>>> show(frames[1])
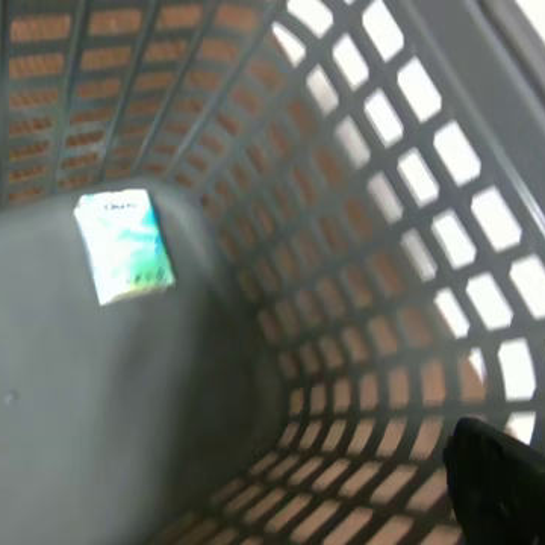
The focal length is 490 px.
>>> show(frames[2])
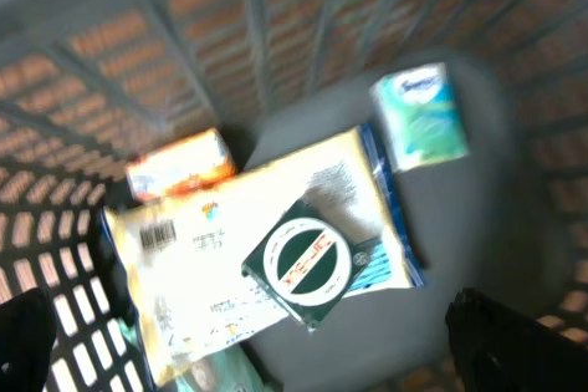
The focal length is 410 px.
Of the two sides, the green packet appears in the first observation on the left.
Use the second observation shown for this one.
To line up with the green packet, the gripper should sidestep right.
